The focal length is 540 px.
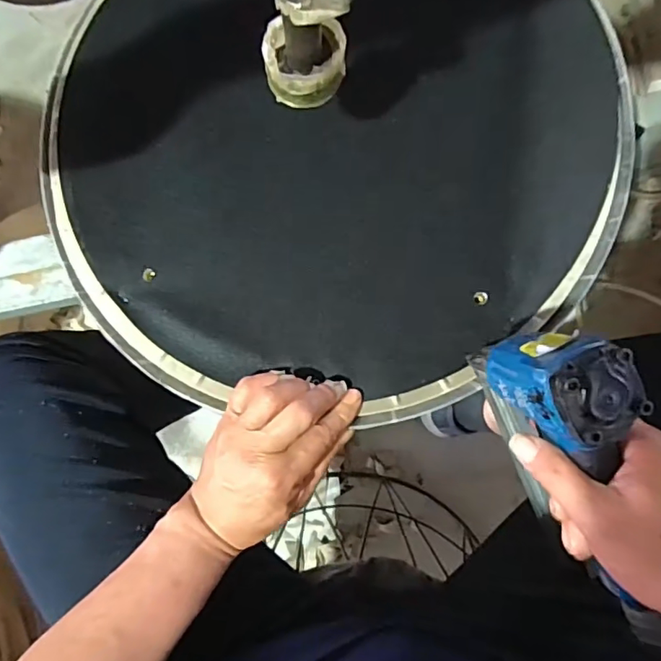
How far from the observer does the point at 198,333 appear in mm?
438

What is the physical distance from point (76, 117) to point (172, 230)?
5.04 inches

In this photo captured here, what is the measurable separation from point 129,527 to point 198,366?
14.6 cm

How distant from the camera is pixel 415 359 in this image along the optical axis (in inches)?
17.12

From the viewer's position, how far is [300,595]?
1.543 feet

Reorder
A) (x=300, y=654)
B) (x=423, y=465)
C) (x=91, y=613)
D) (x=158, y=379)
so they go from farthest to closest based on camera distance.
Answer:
(x=423, y=465), (x=158, y=379), (x=300, y=654), (x=91, y=613)

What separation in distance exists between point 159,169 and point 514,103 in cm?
29.4

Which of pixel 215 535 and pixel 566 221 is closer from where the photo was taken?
pixel 215 535

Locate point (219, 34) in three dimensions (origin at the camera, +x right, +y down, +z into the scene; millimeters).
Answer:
(-96, -253, 461)

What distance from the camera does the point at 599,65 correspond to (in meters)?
0.432

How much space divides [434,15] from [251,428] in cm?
37.0

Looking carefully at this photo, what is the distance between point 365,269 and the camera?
455mm

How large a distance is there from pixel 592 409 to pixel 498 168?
0.764ft

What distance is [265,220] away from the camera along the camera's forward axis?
45.4cm

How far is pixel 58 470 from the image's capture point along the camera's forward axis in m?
0.413

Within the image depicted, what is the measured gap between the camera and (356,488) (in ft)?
3.213

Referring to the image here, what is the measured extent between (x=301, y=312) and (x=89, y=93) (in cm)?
26.3

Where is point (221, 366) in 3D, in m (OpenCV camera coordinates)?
(-0.090, 0.030, 0.432)

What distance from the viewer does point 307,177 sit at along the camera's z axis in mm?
457

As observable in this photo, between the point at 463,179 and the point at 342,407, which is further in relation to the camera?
the point at 463,179

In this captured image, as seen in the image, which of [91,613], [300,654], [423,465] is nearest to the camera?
[91,613]

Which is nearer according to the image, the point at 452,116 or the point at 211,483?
the point at 211,483

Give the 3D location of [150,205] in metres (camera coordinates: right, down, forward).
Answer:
(-0.155, -0.106, 0.451)
